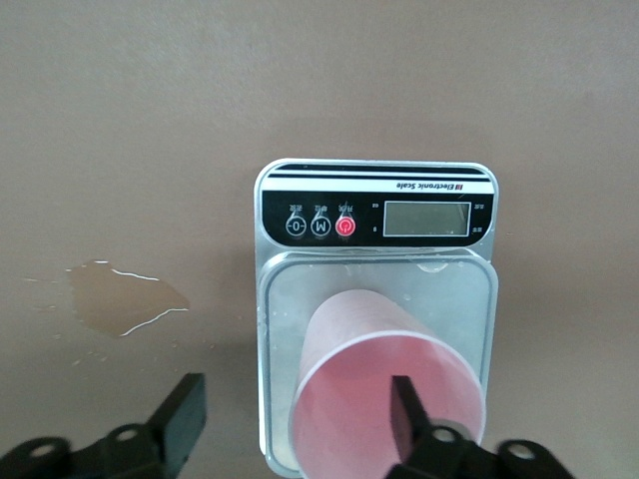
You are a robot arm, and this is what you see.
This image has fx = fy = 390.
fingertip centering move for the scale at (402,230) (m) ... right: 0.058 / up: 0.064
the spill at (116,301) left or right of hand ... left
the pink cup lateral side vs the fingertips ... right
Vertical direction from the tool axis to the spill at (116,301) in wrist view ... up
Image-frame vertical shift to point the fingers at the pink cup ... down
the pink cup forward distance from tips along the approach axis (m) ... 0.017
